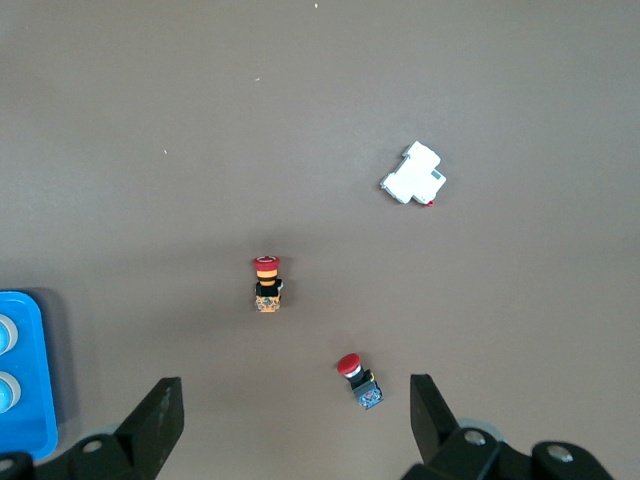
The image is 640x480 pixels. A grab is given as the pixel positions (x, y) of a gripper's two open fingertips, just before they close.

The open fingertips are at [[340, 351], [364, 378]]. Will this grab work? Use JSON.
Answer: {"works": false, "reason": "finger_hits_object"}

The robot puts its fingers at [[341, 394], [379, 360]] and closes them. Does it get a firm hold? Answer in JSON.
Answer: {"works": true}

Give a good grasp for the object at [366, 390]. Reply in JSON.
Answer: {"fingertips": [[345, 387], [377, 367]]}

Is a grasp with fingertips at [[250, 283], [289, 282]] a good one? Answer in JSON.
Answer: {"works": true}

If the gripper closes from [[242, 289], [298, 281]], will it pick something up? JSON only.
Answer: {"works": true}

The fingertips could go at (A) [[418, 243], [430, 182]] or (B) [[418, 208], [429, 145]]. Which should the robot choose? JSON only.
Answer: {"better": "B", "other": "finger_hits_object"}

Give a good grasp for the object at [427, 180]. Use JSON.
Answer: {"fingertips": [[388, 163], [444, 188]]}

